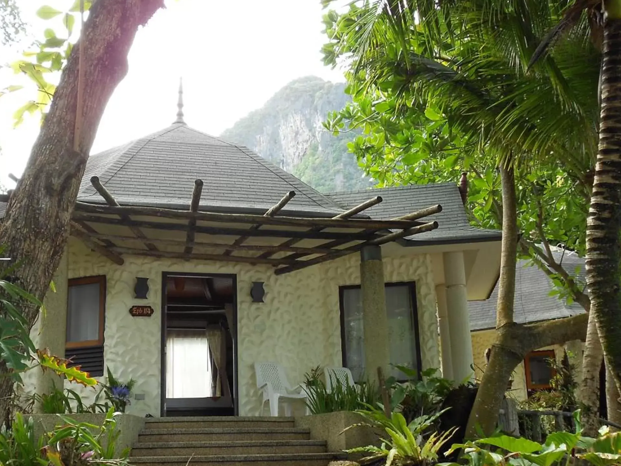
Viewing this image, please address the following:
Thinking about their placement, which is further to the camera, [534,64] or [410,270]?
[410,270]

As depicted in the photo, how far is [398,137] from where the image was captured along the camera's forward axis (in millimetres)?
10442

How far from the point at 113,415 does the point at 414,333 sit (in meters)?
5.51

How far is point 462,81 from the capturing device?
725cm

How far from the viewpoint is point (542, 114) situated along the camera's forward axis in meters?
6.38

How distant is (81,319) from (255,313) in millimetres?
2614

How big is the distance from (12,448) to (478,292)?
34.6 feet

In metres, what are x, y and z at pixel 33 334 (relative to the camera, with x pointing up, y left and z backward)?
(-1.39, 3.82, -8.08)

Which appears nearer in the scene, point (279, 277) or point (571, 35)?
point (571, 35)

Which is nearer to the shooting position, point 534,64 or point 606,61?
point 606,61

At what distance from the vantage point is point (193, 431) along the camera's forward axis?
7.33m

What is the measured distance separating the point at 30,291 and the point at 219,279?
7.21 m

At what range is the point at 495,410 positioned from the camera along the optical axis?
6703 millimetres

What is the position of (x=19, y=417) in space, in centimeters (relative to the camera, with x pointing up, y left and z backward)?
(-159, 252, -500)

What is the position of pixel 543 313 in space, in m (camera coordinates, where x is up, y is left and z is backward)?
(-2.09, -5.90, -15.93)

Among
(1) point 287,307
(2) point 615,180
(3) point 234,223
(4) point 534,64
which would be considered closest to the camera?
(2) point 615,180

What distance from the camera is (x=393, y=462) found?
19.3ft

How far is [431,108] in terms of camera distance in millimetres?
8513

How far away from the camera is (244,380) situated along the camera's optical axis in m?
9.12

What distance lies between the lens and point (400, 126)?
10.3 meters

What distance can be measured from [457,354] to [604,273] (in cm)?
552

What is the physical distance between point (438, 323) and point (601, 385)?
8.54 meters

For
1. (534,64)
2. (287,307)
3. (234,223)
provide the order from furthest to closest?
(287,307), (234,223), (534,64)
